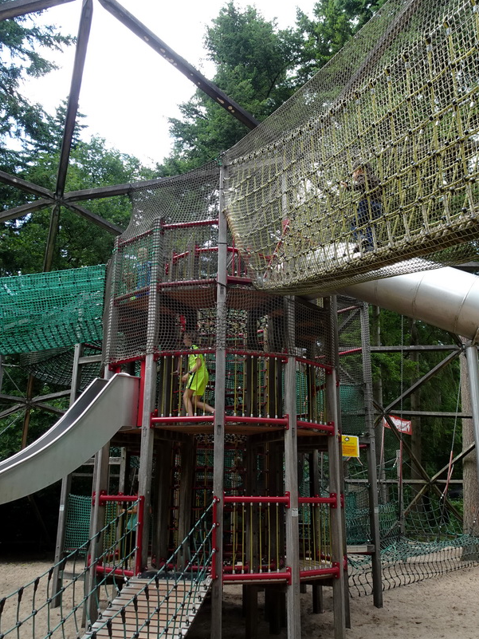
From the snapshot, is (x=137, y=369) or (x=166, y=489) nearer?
(x=166, y=489)

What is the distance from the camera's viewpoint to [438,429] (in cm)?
2349

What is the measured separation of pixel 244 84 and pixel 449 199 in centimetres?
1584

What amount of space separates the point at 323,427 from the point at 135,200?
13.4 ft

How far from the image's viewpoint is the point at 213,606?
6034 mm

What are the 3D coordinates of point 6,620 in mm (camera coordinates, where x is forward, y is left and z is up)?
(7874, 3199, -4131)

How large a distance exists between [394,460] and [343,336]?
1146 cm

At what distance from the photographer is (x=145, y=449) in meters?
6.59

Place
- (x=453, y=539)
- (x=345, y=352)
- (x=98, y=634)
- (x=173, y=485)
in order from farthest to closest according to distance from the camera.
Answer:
(x=453, y=539), (x=345, y=352), (x=173, y=485), (x=98, y=634)

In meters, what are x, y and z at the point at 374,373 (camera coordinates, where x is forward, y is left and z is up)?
(19.15, -4.54, -1.82)

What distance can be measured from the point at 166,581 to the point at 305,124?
4967 millimetres

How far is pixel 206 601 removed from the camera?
28.2 feet

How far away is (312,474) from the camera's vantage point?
9.11 m

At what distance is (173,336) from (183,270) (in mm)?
1002

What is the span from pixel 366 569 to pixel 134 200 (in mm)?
8725

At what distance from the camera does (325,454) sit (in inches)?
531

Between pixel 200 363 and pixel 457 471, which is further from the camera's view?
pixel 457 471

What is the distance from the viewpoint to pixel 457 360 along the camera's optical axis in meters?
23.6

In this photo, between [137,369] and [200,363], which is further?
[137,369]

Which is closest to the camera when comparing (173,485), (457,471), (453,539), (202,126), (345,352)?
(173,485)

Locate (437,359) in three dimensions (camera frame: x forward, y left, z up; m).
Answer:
(23.70, -8.20, -1.66)

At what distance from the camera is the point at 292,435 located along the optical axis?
22.0ft

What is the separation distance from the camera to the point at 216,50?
69.0 feet
